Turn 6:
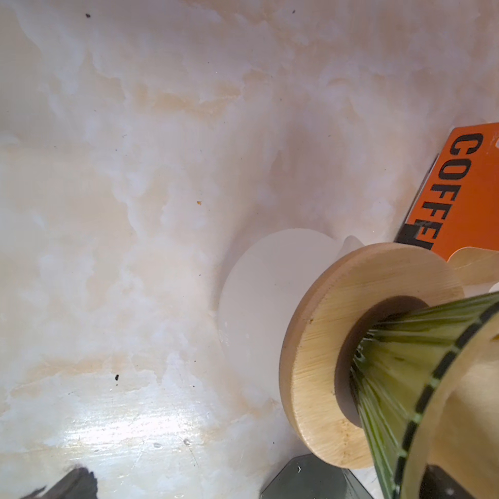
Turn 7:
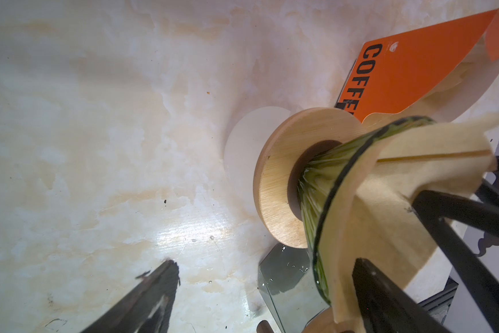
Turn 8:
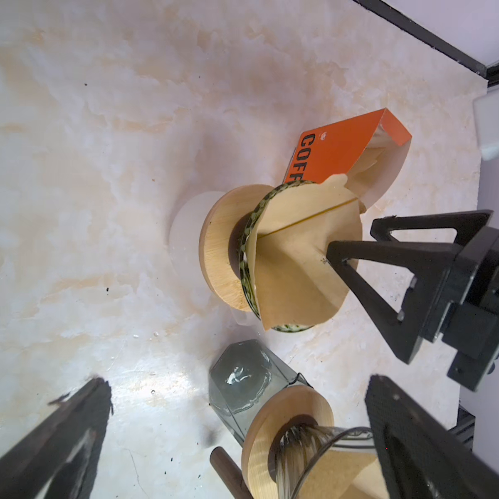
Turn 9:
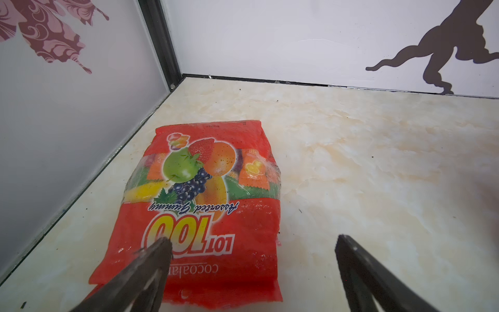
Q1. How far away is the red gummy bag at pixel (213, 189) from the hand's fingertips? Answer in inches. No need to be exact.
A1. 3 inches

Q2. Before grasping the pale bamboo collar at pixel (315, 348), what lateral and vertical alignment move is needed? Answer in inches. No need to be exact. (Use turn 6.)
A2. right: 1 inch, up: 0 inches

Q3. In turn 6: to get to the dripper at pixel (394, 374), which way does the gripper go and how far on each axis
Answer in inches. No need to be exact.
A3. right: 2 inches, up: 1 inch, forward: 1 inch

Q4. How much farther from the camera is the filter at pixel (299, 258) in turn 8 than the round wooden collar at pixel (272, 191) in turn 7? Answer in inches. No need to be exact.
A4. 4 inches

